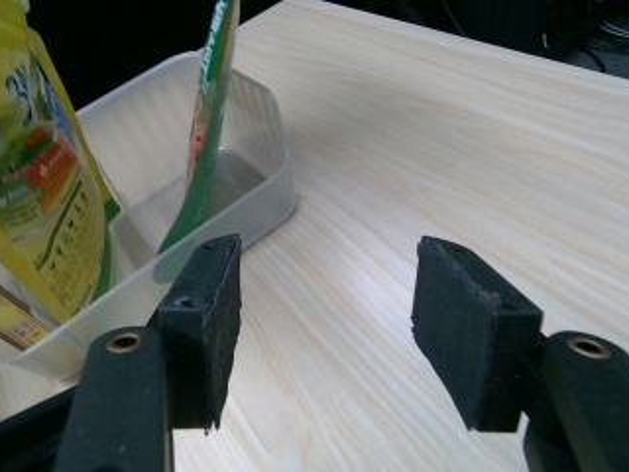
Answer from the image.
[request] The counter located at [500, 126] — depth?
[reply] 33.8 cm
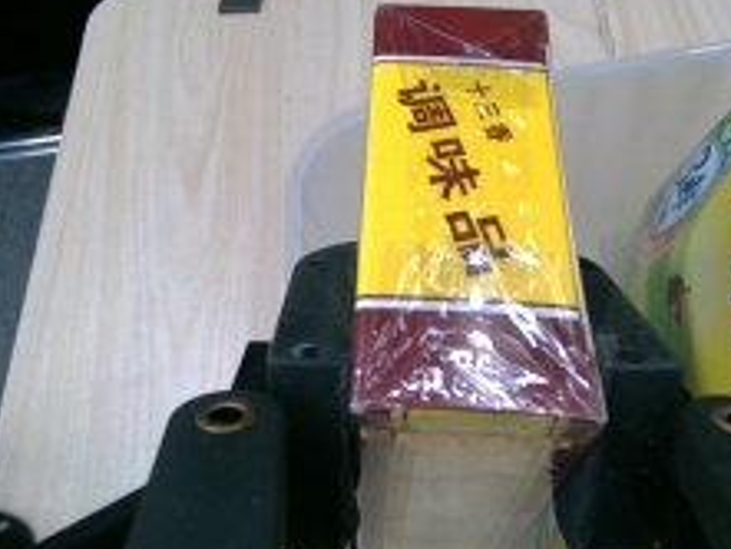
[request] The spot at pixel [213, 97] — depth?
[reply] 33.0 cm
